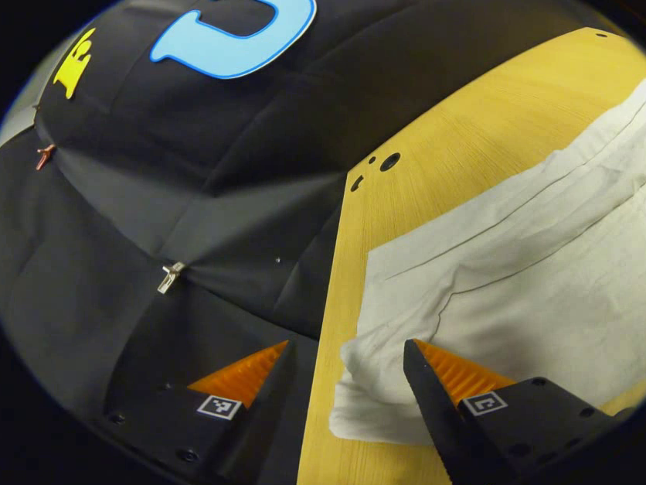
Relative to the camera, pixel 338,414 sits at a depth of 17 centimetres.
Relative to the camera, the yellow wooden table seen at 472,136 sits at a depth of 27 centimetres.
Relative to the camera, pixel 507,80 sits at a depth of 25 centimetres.
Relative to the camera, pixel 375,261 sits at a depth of 29 centimetres.
